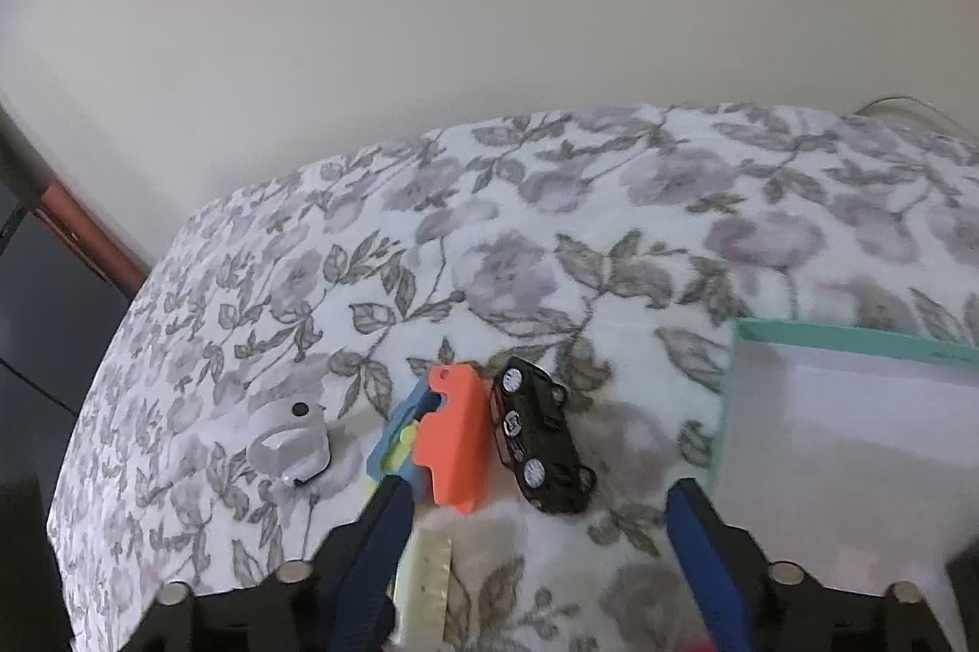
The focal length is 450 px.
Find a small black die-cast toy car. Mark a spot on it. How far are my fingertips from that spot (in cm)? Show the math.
Where the fingertips would meet: pixel (538, 486), depth ≈ 12.9 cm
Small black die-cast toy car: pixel (533, 436), depth ≈ 18.2 cm
Forward = object depth − fingertip depth = 18.2 − 12.9 = 5.3 cm
Right of the fingertips ≈ -0.2 cm
Down from the fingertips ≈ -0.7 cm
Total distance = √(forward² + right² + down²) = √(5.3² + (-0.2)² + (-0.7)²) = 5.3 cm
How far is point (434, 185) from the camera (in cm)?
35.2
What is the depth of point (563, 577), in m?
0.18
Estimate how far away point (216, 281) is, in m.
0.42
